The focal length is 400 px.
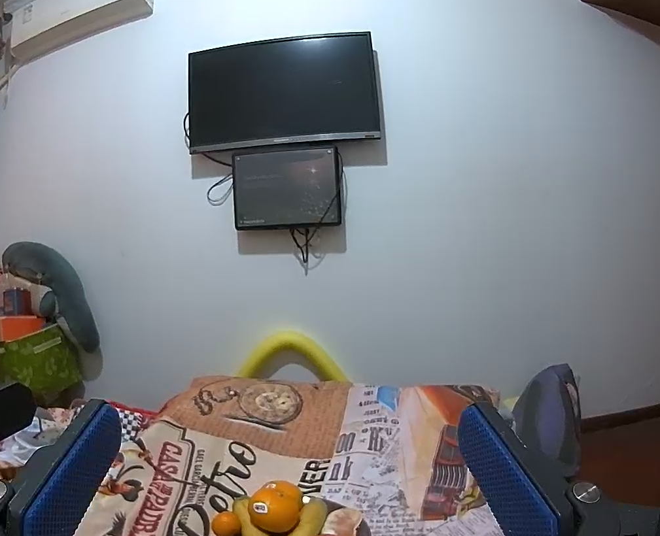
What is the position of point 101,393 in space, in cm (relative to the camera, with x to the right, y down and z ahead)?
(-108.7, 59.5, 165.0)

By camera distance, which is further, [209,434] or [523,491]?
[209,434]

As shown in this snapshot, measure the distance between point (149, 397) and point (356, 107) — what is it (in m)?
1.51

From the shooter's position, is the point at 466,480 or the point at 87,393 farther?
the point at 87,393

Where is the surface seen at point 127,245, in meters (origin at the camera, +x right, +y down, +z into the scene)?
(-0.855, -0.106, 1.570)

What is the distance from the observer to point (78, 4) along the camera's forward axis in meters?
1.32

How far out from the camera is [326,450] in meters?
0.66

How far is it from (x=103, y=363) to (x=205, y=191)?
0.94 m

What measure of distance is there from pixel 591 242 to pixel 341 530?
61.74 inches

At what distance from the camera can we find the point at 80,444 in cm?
8.1

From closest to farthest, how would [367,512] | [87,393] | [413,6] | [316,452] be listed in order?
[367,512]
[316,452]
[413,6]
[87,393]

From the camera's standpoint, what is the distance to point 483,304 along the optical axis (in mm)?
1517

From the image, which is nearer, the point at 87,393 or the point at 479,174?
the point at 479,174

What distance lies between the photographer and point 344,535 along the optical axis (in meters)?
0.43

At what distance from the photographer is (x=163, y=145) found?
1521 mm

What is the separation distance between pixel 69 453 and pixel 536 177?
5.569 ft

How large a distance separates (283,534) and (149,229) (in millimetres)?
1429

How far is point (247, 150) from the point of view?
4.779 ft

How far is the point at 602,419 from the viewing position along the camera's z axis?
5.029ft

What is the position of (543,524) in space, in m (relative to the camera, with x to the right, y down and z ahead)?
(0.050, 0.056, 0.068)

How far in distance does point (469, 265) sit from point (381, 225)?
380 mm

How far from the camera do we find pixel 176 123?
1.51 m

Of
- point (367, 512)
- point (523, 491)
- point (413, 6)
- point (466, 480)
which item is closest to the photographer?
point (523, 491)
